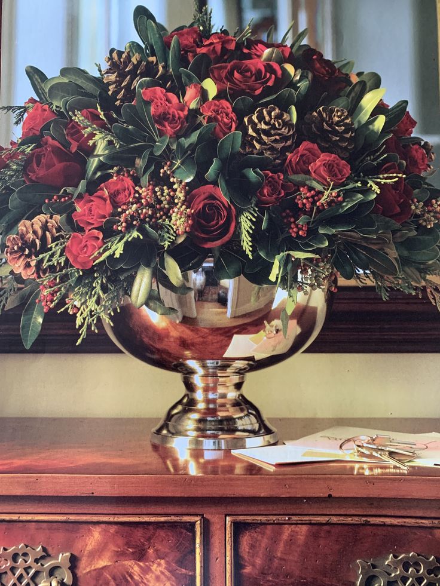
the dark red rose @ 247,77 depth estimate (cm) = 83
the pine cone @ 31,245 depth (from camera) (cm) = 82
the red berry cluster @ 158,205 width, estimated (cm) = 7
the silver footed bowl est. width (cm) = 20
